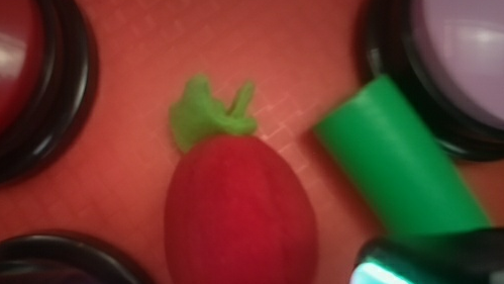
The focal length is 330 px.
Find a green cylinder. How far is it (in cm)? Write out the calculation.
Location: (395, 168)
Edges: (366, 200), (440, 147)
Span in pixels = sqrt((440 - 366)^2 + (200 - 147)^2) = 91 px
Actual span ≈ 2.8 cm
Depth = focal length * actual span / span in pixels = 330 * 2.8 / 91 = 10.2 cm
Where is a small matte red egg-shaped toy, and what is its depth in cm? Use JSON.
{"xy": [240, 232], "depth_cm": 7.7}
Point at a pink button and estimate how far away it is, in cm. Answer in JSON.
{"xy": [496, 36], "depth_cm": 9.6}
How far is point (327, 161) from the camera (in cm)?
12.5
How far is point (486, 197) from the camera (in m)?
0.128
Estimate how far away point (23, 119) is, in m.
0.099
